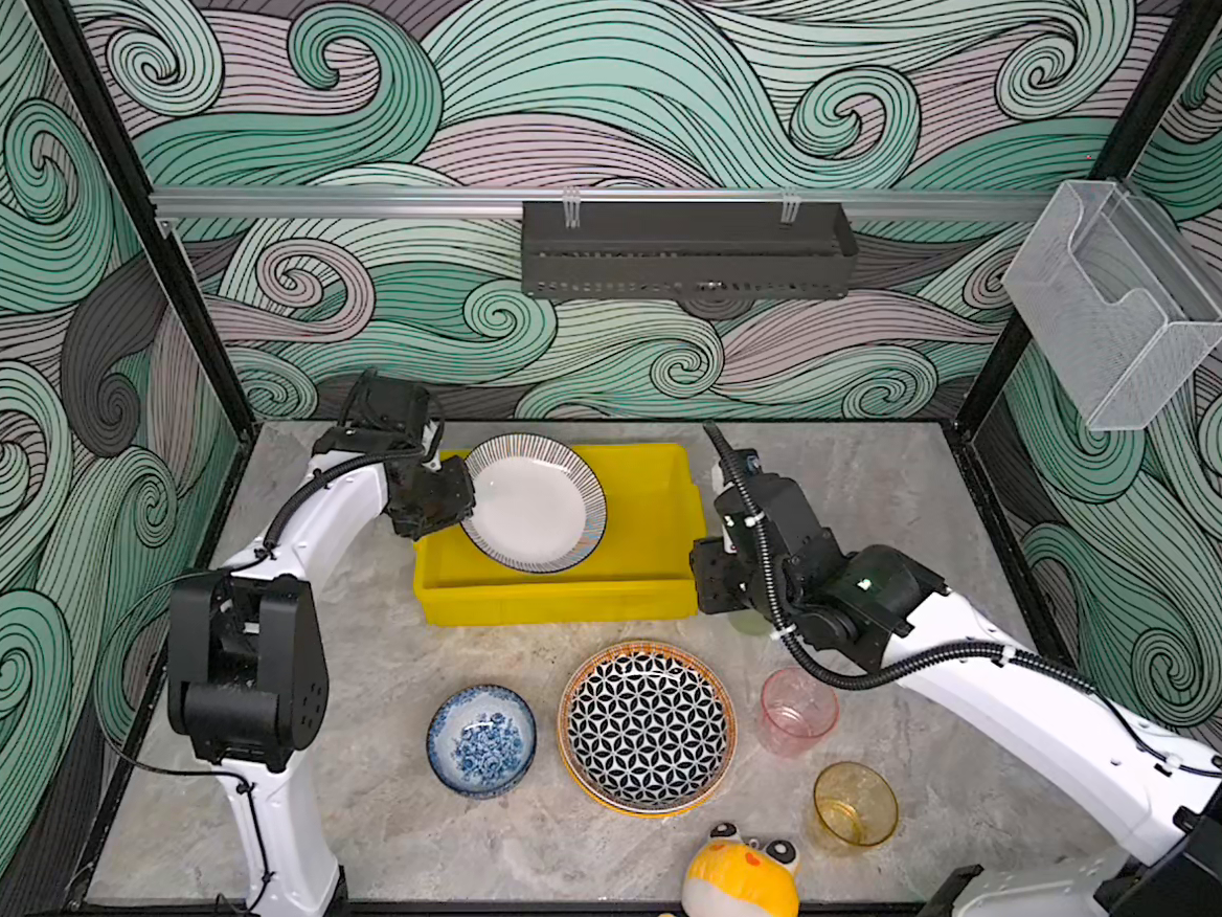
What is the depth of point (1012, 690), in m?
0.473
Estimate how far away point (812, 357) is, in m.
1.182
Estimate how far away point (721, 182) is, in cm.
96.9
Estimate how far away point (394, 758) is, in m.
0.890
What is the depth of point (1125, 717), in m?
0.451
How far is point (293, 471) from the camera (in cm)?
118.1
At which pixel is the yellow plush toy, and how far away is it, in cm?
(742, 894), 71.8 cm
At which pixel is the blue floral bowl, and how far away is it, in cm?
(482, 740), 85.5 cm
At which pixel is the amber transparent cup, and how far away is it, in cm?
(854, 808), 83.7 cm
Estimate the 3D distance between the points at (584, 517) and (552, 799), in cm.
34.5
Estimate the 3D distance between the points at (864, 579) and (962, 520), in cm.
68.4
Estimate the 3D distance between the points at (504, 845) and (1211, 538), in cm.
82.6
